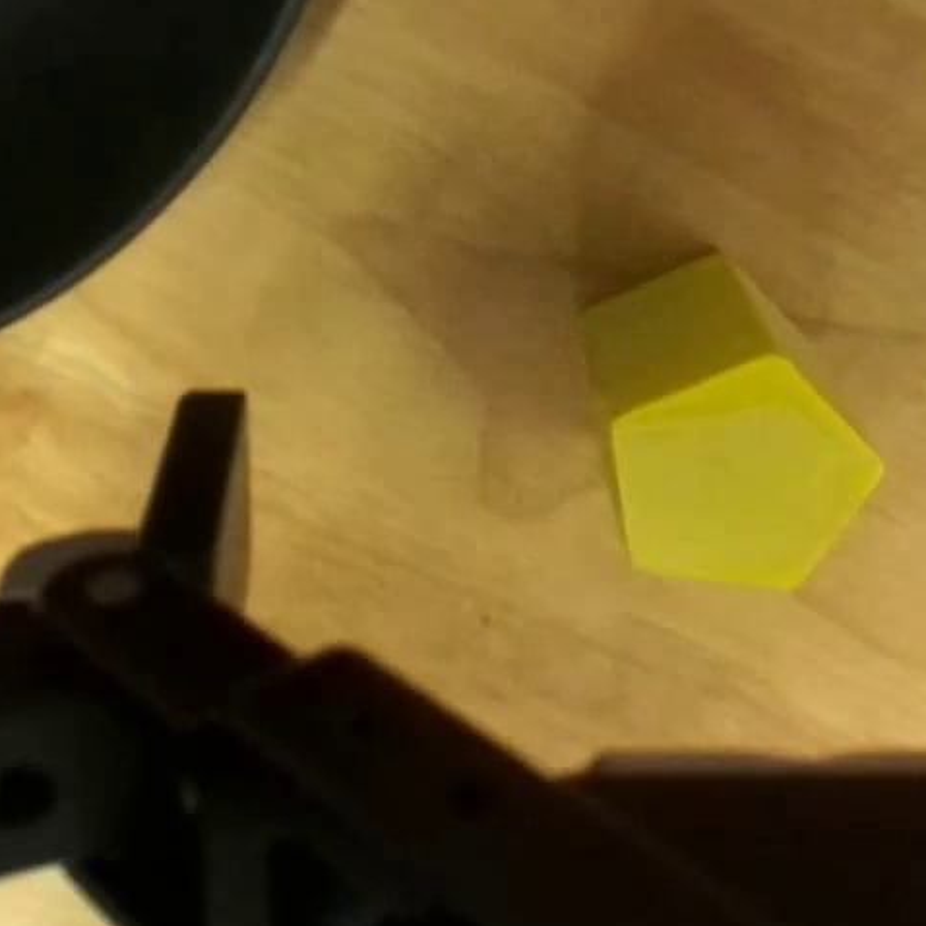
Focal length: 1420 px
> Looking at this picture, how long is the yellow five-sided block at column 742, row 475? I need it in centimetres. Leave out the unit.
5.2
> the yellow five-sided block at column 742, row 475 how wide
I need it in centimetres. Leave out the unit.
3.2
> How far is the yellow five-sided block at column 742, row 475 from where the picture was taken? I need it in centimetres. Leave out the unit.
20.1
